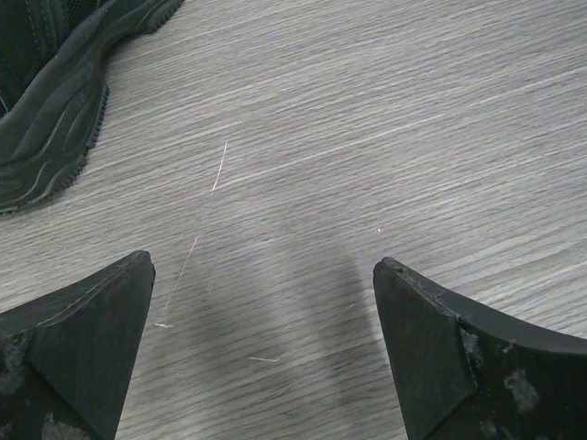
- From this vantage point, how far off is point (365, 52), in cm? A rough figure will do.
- ~23 centimeters
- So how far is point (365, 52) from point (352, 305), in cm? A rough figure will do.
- ~14 centimeters
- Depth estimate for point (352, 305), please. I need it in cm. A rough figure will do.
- ~18 centimeters
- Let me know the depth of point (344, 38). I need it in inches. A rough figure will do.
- ~9 inches
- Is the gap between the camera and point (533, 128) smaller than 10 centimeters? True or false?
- false
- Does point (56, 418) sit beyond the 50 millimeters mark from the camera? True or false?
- true
